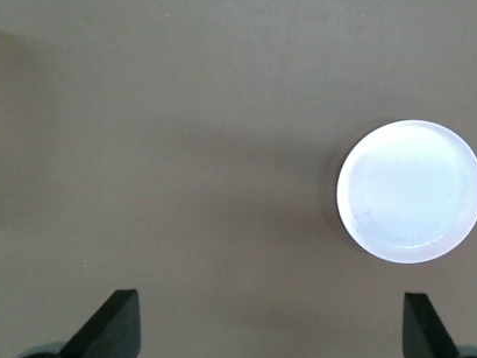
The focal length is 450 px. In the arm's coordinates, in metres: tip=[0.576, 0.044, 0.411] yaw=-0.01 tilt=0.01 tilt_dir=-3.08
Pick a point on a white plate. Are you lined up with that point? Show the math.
White plate: pixel (410, 190)
Spot straight below the gripper: (298, 147)
Error right in the image ≈ 0.143 m
Error up in the image ≈ -0.056 m
Image right, in the arm's axes = (cos(yaw), sin(yaw)) = (cos(-0.01), sin(-0.01)) = (1.000, -0.010)
Image up, in the arm's axes = (-sin(yaw), cos(yaw)) = (0.010, 1.000)
Move = error right × image right + error up × image up = 0.143 × (1.000, -0.010) + (-0.056) × (0.010, 1.000) = (0.142, -0.057) m
New position = tip + move = (0.576, 0.044) + (0.142, -0.057) = (0.718, -0.013) m
Distance to move = √(0.142² + (-0.057)²) = 0.153 m
Lined up (within 0.02 m)? 0.153 ≥ 0.02, so no
